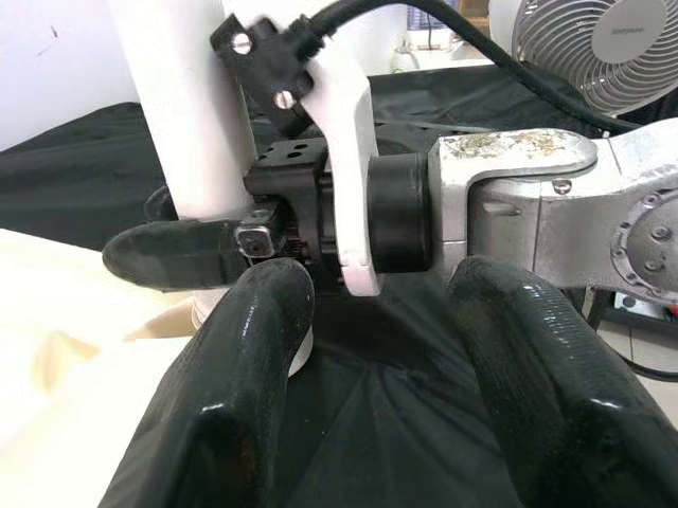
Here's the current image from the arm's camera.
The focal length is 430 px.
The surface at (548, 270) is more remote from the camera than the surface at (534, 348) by 0.073 m.
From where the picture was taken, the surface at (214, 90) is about 0.134 m away.
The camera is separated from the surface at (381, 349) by 0.221 m.
